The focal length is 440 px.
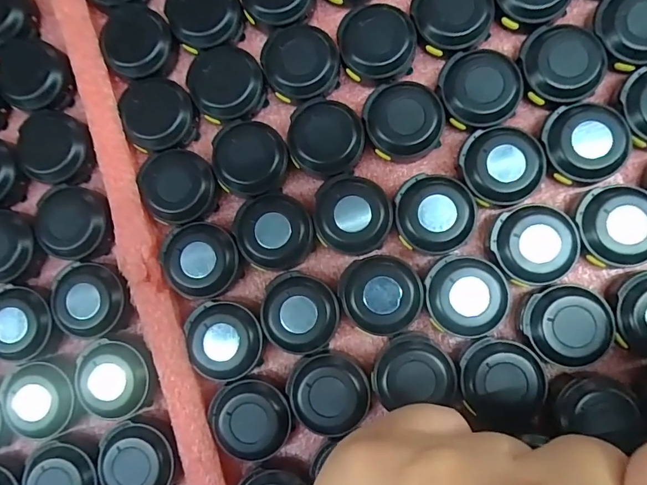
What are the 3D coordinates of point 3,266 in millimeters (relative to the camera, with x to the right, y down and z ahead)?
(-124, 9, 170)

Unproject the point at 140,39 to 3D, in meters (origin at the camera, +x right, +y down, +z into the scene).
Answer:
(-0.072, -0.080, 0.174)

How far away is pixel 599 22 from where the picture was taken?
6.43 inches

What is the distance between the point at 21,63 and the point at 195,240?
103 mm

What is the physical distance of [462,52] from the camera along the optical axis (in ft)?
0.55

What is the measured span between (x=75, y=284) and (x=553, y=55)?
19.8 cm

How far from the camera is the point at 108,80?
17.6 cm

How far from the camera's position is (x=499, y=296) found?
0.16m

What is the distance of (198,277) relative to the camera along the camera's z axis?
167 millimetres

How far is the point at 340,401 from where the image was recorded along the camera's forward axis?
0.16m

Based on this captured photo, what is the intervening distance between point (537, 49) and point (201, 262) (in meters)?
0.15

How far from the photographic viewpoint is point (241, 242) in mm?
169

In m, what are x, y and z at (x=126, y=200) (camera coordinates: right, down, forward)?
(-0.076, -0.016, 0.170)

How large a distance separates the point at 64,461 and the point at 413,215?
0.16 meters

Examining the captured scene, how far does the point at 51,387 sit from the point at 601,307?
0.674 ft

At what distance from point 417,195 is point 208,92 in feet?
0.30

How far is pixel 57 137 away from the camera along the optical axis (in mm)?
175

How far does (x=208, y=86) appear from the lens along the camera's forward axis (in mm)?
173
